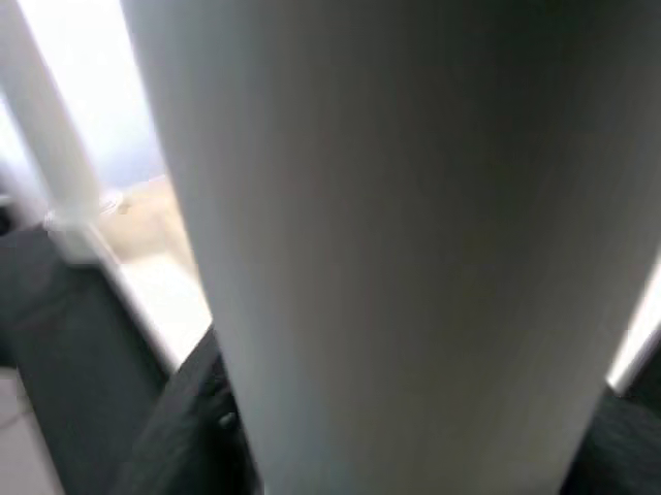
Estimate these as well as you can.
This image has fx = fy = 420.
In camera coordinates, the point at 312,257 has a depth of 0.048 m.
The range from the camera to the point at 639,276 is 0.054 m.
From where the picture was taken, the point at 488,405 is about 0.056 m away.
Straight-line distance, the point at 639,276 to the point at 458,257: 0.027 m.
Straight-line distance, the point at 407,146 to the point at 430,125: 0.003 m.
The point at 512,95 appears at a camera distance of 0.039 m.
Seen from the camera, the point at 430,125 lies at a depth of 0.041 m.
The point at 512,95 lies at a distance from the point at 312,257 of about 0.027 m.
